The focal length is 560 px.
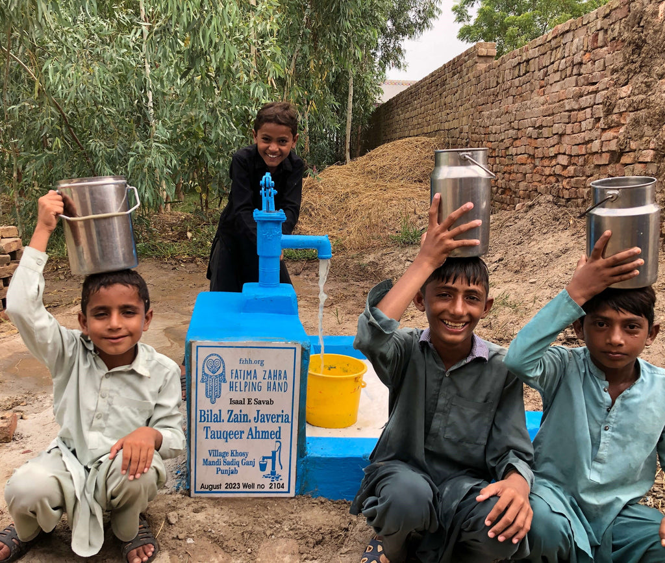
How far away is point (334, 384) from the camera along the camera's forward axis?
88.7 inches

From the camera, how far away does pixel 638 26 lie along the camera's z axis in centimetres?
430

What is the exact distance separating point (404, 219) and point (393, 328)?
6181mm

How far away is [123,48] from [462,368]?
209 inches

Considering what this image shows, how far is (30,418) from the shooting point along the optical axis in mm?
2670

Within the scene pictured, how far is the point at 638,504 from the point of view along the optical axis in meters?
1.60

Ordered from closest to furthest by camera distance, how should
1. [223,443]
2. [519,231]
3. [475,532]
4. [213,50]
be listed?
[475,532] → [223,443] → [213,50] → [519,231]

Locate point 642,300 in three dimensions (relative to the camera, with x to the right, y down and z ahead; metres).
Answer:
(0.84, 0.05, 1.53)

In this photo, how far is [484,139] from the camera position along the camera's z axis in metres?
7.45

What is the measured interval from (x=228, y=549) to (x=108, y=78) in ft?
15.9

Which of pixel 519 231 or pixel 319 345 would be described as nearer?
pixel 319 345

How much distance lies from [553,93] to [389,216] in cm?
286

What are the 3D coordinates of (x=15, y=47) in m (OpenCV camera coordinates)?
(-2.77, -2.04, 4.93)

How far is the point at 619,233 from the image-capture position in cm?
144

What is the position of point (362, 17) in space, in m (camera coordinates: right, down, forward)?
(0.51, -4.56, 9.77)

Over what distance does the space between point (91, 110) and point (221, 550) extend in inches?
205

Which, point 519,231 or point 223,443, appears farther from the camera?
point 519,231

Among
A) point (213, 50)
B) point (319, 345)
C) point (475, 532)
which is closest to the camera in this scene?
point (475, 532)

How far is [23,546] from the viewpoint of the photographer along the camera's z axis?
5.62 ft

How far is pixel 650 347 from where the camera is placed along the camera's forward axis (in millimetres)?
3289

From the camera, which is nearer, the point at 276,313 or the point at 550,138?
the point at 276,313

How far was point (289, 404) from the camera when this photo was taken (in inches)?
79.5

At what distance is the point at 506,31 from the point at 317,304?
63.5 feet
